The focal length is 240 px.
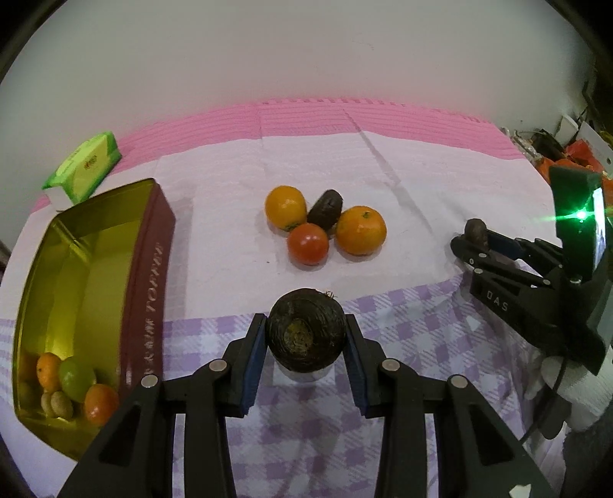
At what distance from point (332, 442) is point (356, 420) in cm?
2.2

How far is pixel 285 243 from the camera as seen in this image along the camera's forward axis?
19.8 centimetres

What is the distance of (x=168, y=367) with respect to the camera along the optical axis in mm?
137

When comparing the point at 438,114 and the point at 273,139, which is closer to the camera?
the point at 273,139

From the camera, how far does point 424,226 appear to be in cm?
21.1

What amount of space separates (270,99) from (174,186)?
26.8 centimetres

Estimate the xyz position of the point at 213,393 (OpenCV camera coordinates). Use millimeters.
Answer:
(-29, 42, 63)

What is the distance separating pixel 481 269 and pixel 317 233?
0.128 metres

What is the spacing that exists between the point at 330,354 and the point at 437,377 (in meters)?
0.102

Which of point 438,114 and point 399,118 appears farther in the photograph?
point 438,114

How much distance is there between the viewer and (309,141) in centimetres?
29.2

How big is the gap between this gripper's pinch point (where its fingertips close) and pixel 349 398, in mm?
62

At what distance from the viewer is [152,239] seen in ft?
0.517

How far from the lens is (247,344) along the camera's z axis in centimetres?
9.0

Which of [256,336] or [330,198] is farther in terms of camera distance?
[330,198]

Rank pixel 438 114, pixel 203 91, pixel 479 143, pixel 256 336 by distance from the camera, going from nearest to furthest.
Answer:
pixel 256 336 < pixel 203 91 < pixel 479 143 < pixel 438 114

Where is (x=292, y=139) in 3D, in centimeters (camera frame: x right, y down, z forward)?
(-1.7, -16.6, 29.4)

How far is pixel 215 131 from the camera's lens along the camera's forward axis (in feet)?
1.025

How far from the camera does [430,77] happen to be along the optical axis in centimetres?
34.0

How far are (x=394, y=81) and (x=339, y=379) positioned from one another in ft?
1.707

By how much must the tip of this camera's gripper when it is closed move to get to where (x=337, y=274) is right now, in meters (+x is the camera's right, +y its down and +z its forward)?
(0.026, -0.023, 0.053)

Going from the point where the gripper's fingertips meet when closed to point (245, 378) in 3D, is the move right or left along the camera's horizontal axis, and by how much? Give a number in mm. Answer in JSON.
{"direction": "left", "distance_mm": 20}

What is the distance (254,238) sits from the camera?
0.201 metres

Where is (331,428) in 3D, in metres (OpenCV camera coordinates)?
(0.016, 0.106, 0.121)

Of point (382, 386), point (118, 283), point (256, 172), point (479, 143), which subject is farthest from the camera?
point (479, 143)

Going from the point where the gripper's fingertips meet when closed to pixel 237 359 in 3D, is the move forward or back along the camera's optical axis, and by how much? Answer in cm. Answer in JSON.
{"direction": "back", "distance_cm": 4.9}

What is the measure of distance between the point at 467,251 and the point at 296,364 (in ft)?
0.565
